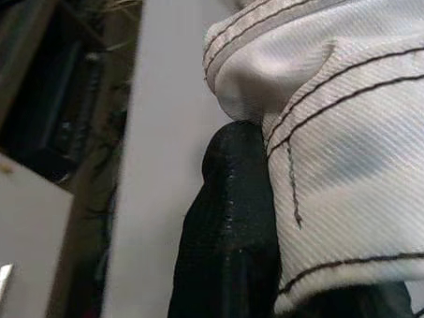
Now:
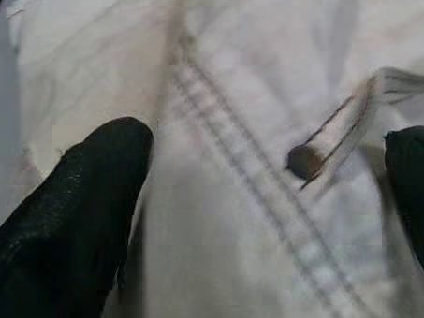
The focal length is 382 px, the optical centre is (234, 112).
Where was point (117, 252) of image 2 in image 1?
on the gripper
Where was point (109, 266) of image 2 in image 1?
on the gripper
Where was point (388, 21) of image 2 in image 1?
out of view
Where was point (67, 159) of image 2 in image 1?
on the gripper
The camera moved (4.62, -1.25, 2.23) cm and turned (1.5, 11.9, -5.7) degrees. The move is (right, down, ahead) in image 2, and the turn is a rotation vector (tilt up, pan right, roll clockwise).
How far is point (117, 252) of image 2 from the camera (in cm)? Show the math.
Same point in image 1: it moves with the camera, so can't triangulate
Depth by eye ≈ 7.4 cm
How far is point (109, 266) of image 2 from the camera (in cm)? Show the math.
Same point in image 1: it moves with the camera, so can't triangulate
Depth by eye ≈ 7.2 cm
